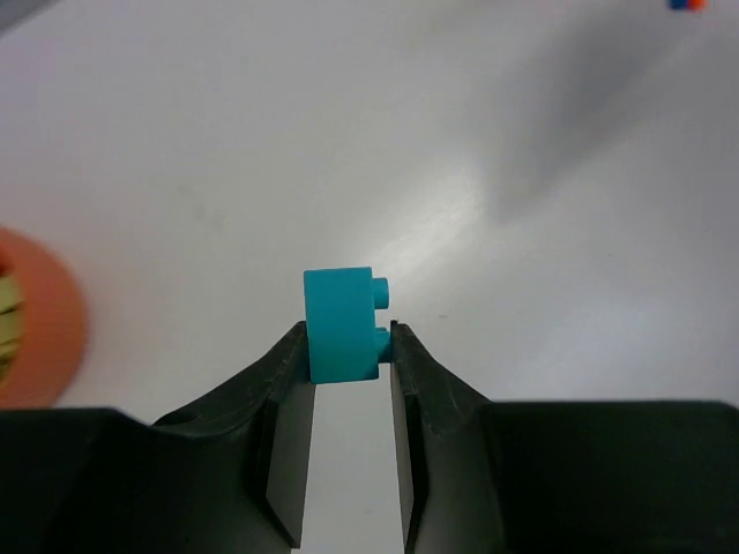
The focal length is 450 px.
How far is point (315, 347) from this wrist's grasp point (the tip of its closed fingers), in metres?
0.025

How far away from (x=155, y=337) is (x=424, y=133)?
280mm

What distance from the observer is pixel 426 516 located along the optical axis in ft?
0.220

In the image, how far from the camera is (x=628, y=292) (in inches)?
15.60

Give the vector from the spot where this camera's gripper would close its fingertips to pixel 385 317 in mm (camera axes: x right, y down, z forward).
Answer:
(16, 15, 223)

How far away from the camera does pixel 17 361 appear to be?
0.254 meters

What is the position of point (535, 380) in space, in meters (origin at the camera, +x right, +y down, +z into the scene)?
(0.135, 0.086, 0.379)

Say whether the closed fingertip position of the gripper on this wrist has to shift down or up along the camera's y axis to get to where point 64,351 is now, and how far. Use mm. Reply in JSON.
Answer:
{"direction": "down", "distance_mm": 30}

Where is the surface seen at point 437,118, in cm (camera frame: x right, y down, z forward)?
(5.6, -14.0, 39.8)

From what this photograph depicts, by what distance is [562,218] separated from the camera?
39.8 cm

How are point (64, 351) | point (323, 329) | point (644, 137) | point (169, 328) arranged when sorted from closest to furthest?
point (323, 329)
point (64, 351)
point (169, 328)
point (644, 137)

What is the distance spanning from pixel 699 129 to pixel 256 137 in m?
0.408

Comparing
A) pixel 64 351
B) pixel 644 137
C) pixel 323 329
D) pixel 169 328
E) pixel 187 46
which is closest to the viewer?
pixel 323 329

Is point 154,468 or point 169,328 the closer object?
point 154,468

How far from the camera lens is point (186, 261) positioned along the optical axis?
363mm

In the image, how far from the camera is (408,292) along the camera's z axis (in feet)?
1.238

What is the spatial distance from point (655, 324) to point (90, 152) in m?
0.501

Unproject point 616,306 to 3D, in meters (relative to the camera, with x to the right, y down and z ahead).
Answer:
(0.212, 0.025, 0.394)

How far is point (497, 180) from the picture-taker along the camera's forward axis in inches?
15.61

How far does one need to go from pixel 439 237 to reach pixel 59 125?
32.6cm

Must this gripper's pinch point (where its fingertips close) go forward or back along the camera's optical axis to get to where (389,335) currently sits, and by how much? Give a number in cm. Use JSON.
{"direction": "back", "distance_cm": 1.9}

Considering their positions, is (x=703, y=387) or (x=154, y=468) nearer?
(x=154, y=468)

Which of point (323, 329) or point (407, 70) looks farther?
point (407, 70)

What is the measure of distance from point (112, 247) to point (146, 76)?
0.484ft

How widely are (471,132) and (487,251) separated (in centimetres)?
10.7

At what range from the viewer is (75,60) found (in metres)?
0.374

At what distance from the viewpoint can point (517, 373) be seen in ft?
1.241
